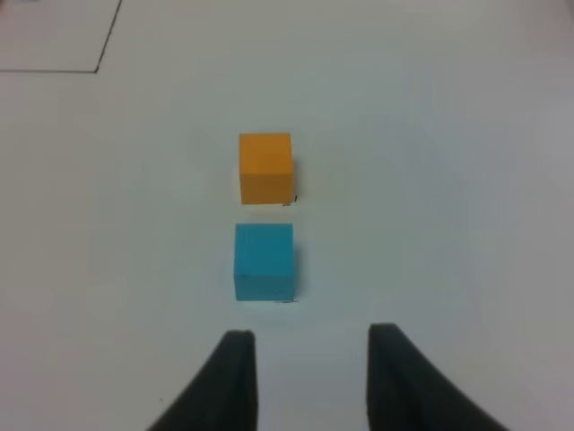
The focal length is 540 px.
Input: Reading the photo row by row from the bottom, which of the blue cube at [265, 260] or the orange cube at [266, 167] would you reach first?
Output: the blue cube
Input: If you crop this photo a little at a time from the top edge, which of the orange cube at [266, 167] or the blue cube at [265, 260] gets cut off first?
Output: the orange cube
